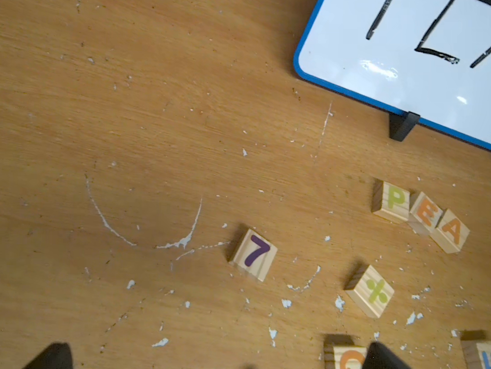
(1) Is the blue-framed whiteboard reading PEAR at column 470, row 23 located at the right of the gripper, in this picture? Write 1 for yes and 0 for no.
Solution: 1
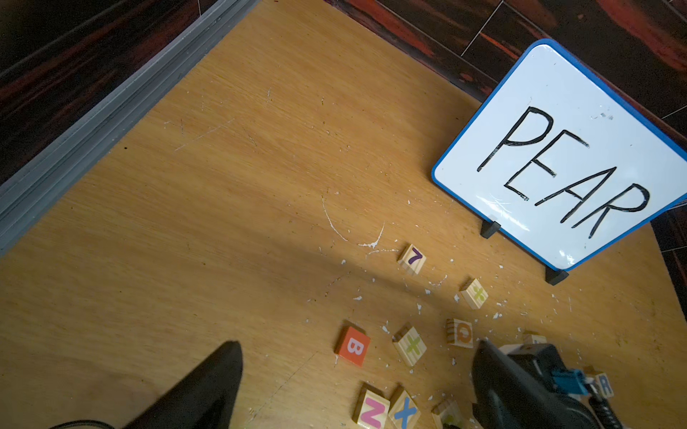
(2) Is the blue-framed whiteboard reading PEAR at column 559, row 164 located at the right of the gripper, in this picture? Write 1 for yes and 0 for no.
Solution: 1
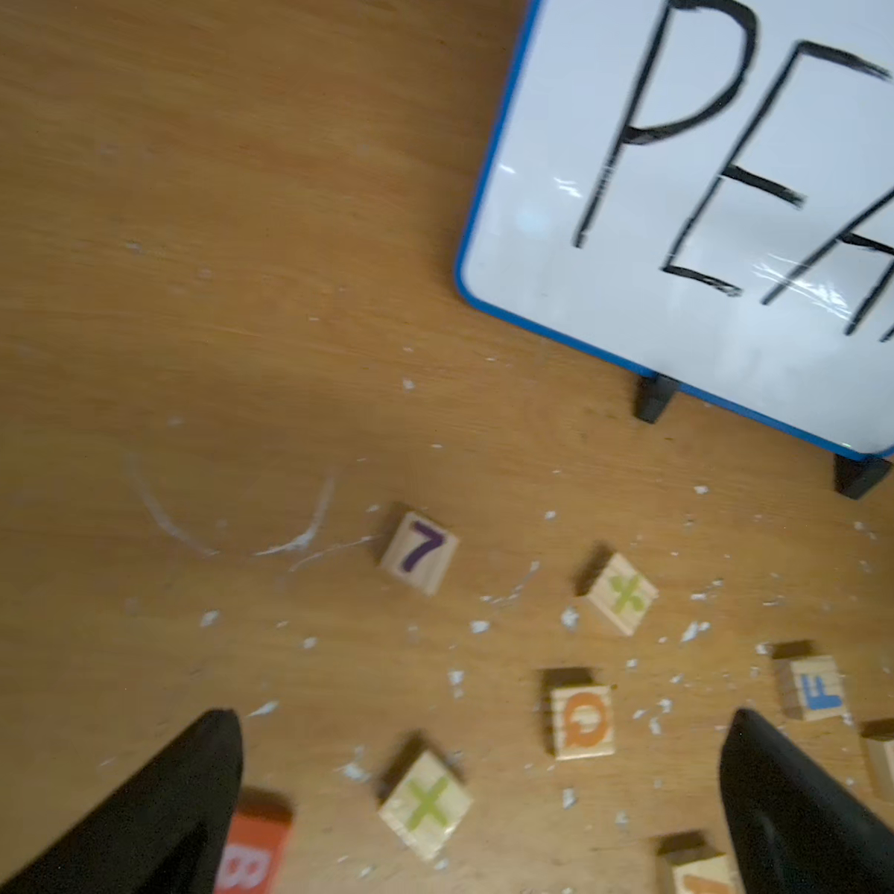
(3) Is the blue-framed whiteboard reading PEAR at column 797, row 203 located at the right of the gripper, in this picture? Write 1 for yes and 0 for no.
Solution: 1
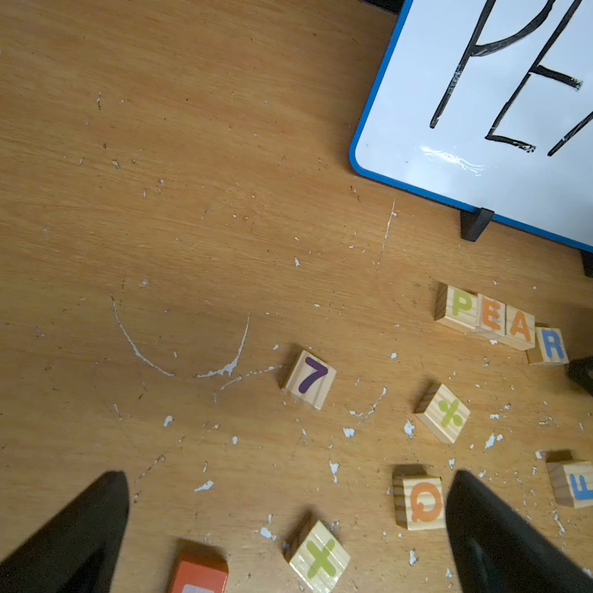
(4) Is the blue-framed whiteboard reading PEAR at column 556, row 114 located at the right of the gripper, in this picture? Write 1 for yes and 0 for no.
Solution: 1
